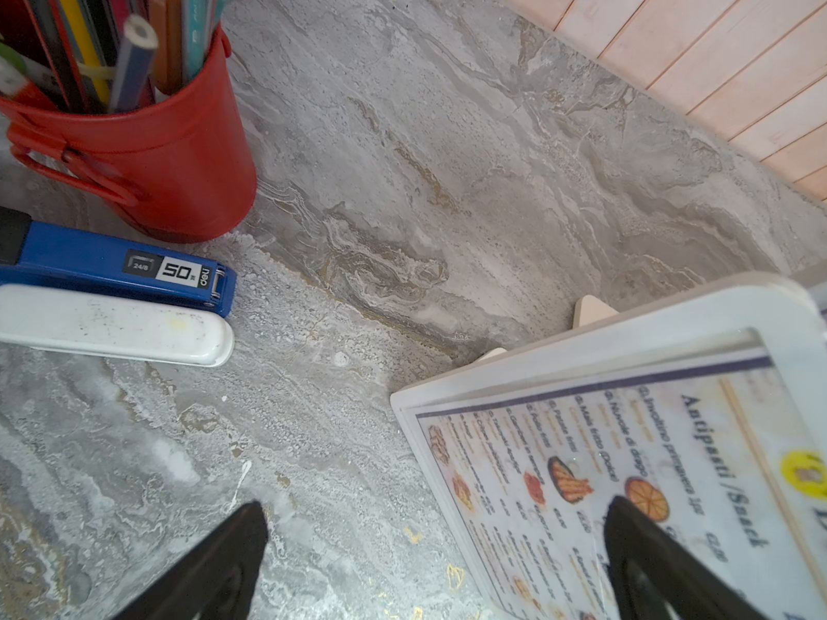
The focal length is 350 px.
If a cord tied at the lens exactly reached the blue stapler, would it be too short for the old menu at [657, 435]?
Answer: no
In the camera view, does sliding the old menu away from the blue stapler mean moving it left or right?
Answer: right
Cropping slivers off the image's upper edge, which object is lost sooner, the blue stapler or the old menu?
Answer: the blue stapler
After turning this image 90 degrees to the left, is the old menu in the top or bottom half?
Answer: top
Is the left half of the image free of the blue stapler?
Answer: no
